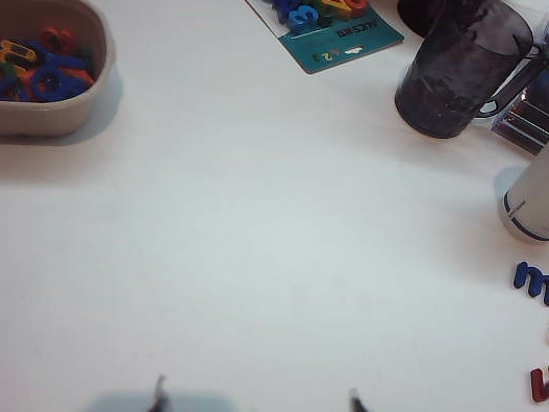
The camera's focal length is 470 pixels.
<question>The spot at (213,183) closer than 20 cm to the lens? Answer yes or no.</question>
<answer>no</answer>
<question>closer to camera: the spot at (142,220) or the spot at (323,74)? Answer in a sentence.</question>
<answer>The spot at (142,220) is the nearer one.</answer>
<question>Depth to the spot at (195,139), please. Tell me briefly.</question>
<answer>36.9 cm or so.</answer>
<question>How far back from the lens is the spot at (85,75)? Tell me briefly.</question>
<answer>Maybe 35.1 cm.</answer>
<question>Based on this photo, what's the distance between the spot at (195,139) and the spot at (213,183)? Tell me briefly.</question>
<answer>4.2 cm</answer>
